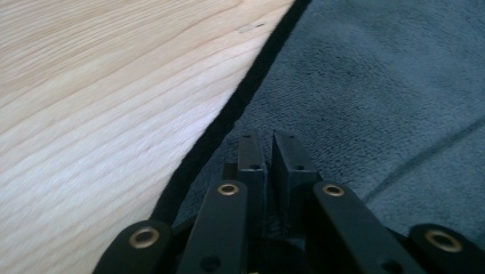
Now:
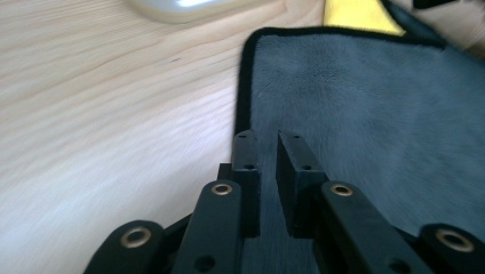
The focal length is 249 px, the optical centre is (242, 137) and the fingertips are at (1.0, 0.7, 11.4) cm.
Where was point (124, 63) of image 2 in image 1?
[206, 29]
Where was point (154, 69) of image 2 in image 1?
[239, 36]
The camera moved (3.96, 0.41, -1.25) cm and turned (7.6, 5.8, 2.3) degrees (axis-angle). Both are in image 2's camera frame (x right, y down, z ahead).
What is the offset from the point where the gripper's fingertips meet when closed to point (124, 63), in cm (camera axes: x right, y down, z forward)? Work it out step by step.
In image 1: (206, 29)
Lens distortion: small
With the camera's turn undone = (206, 29) rotated by (-7.6, -5.8, -2.3) degrees = (179, 67)
Parallax in x = 179 - 124 = 55 px
Pixels from centre = 179 - 242 = -63 px
Depth = (focal length × move right - pixels from centre × move ahead) / parallax = (249 × 3.96 - (-63) × (-1.25)) / 55 = (986.04 - 78.75) / 55 = 907.29 / 55 = 16.5 cm
Right of the camera = (x - centre x) × depth / focal length = (124 - 242) × 16.5 / 249 = -7.8 cm
Down from the camera = (y - centre y) × depth / focal length = (63 - 137) × 16.5 / 249 = -4.9 cm
Offset = (right, down, depth) - fingertips = (-7.8, -4.9, 16.5) - (1.0, 0.7, 11.4) = (-8.8, -5.6, 5.1) cm
Between the fingers? no
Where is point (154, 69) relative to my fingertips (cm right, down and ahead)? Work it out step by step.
In image 1: (239, 36)
Lens distortion: small
With the camera's turn undone = (239, 36) rotated by (-7.6, -5.8, -2.3) degrees = (211, 73)
Parallax in x = 211 - 154 = 57 px
Pixels from centre = 211 - 242 = -31 px
Depth = (focal length × move right - pixels from centre × move ahead) / parallax = (249 × 3.96 - (-31) × (-1.25)) / 57 = (986.04 - 38.75) / 57 = 947.29 / 57 = 16.6 cm
Right of the camera = (x - centre x) × depth / focal length = (154 - 242) × 16.6 / 249 = -5.9 cm
Down from the camera = (y - centre y) × depth / focal length = (69 - 137) × 16.6 / 249 = -4.5 cm
Offset = (right, down, depth) - fingertips = (-5.9, -4.5, 16.6) - (1.0, 0.7, 11.4) = (-6.9, -5.2, 5.2) cm
Between the fingers? no
